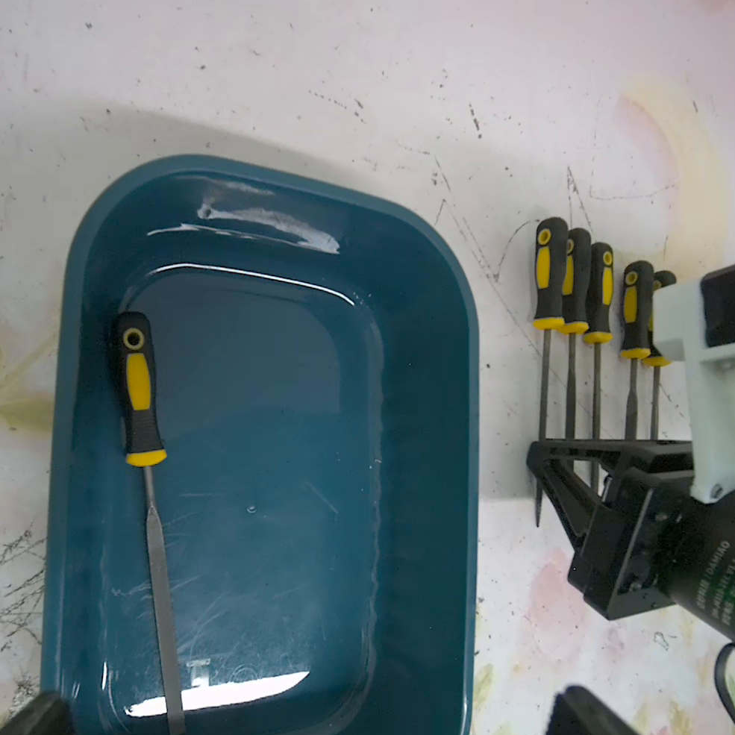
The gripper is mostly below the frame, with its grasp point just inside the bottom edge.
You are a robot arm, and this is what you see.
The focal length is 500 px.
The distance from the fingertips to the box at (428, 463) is 16 cm.
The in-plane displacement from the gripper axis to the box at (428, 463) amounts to 6 cm right and 3 cm down.
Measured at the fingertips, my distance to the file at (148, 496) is 15 cm.
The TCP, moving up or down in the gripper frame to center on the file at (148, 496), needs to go 4 cm down.
